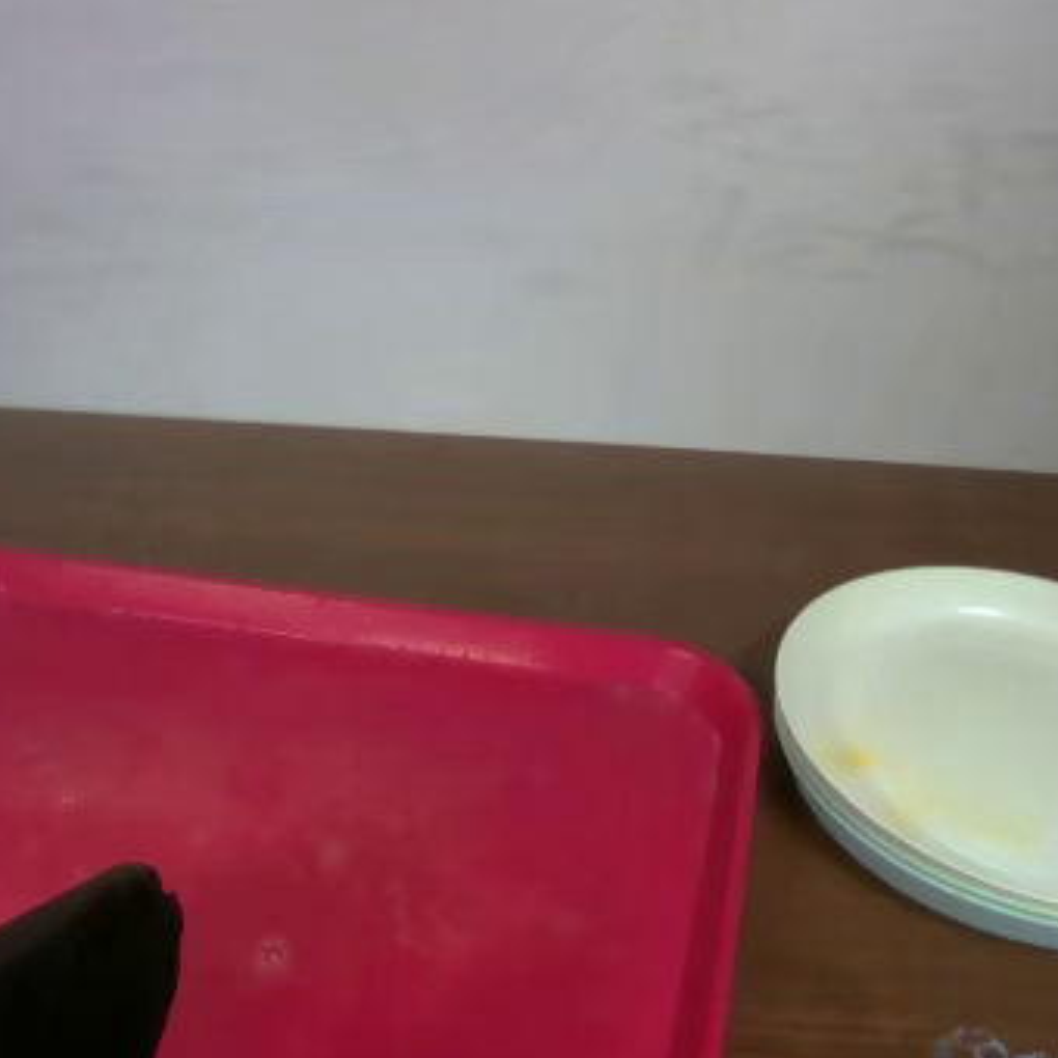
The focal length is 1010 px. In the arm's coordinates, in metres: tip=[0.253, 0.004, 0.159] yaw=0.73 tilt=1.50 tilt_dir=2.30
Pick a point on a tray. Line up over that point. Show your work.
Tray: at (427, 791)
Where the gripper would land: below the image
Gap right in the image ~ -0.072 m
Gap up in the image ~ 0.200 m
Image right, in the arm's axes = (cos(yaw), sin(yaw)) = (cos(0.73), sin(0.73)) = (0.745, 0.667)
Image up, in the arm's axes = (-sin(yaw), cos(yaw)) = (-0.667, 0.745)
Move = gap right * image right + gap up * image up = -0.072 * (0.745, 0.667) + 0.200 * (-0.667, 0.745) = (-0.187, 0.101) m
Goal = tip + move = (0.253, 0.004) + (-0.187, 0.101) = (0.066, 0.105) m
Length of the move = sqrt((-0.187)**2 + 0.101**2) = 0.213 m
Lined up before the move (within 0.02 m)? 0.213 >= 0.02, so no
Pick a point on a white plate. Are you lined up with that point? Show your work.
White plate: at (1028, 729)
Where the gripper would land: below the image
Gap right in the image ~ 0.151 m
Gap up in the image ~ 0.245 m
Image right, in the arm's axes = (cos(yaw), sin(yaw)) = (cos(0.73), sin(0.73)) = (0.745, 0.667)
Image up, in the arm's axes = (-sin(yaw), cos(yaw)) = (-0.667, 0.745)
Move = gap right * image right + gap up * image up = 0.151 * (0.745, 0.667) + 0.245 * (-0.667, 0.745) = (-0.051, 0.283) m
Goal = tip + move = (0.253, 0.004) + (-0.051, 0.283) = (0.202, 0.287) m
Length of the move = sqrt((-0.051)**2 + 0.283**2) = 0.288 m
Lined up (within 0.02 m)? 0.288 >= 0.02, so no
